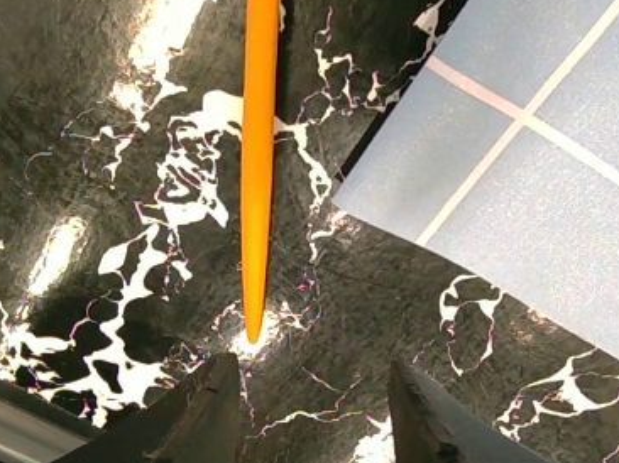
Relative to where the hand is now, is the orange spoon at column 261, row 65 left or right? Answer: left
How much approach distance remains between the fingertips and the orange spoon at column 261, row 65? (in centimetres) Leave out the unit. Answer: 6.4
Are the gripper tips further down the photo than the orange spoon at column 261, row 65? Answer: yes
